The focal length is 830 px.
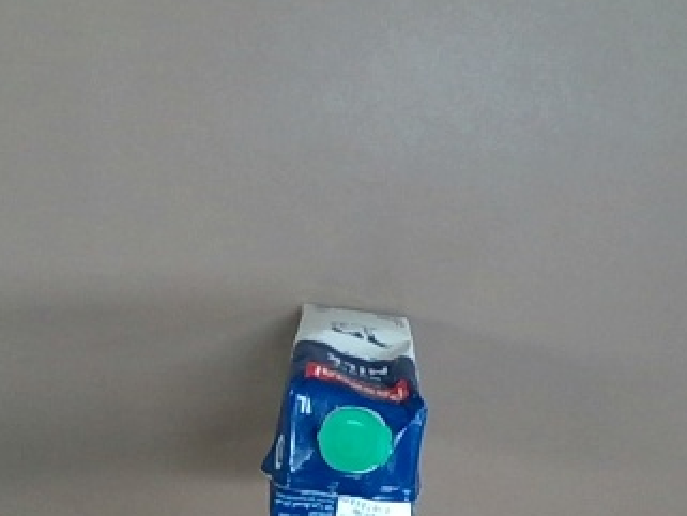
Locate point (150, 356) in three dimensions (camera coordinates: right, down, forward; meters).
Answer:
(-0.138, 0.071, 0.588)

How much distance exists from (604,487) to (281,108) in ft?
1.186

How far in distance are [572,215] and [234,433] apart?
28.6cm

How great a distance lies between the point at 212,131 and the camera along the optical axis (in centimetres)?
57.3

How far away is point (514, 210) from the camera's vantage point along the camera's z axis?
0.584 meters

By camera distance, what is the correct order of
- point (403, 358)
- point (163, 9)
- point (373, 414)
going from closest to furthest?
point (373, 414)
point (403, 358)
point (163, 9)

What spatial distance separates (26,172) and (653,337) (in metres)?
0.455

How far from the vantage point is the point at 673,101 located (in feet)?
1.901

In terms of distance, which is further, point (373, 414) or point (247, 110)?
point (247, 110)

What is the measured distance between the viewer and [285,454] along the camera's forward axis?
396 mm

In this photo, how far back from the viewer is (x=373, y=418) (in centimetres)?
39.2

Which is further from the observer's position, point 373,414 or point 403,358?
point 403,358

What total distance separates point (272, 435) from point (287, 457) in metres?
0.204

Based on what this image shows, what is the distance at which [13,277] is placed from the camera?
0.580 m

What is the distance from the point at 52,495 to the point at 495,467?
331 mm

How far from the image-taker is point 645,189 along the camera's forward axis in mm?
585

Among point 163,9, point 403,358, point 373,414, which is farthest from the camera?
point 163,9

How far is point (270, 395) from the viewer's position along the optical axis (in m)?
0.593

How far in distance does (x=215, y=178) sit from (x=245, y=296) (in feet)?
0.274

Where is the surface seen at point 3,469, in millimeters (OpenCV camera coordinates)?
(-252, 156, 593)

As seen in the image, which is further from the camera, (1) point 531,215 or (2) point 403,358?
(1) point 531,215

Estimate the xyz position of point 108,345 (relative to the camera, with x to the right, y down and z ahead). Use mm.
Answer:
(-168, 63, 586)

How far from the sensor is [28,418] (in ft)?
1.935
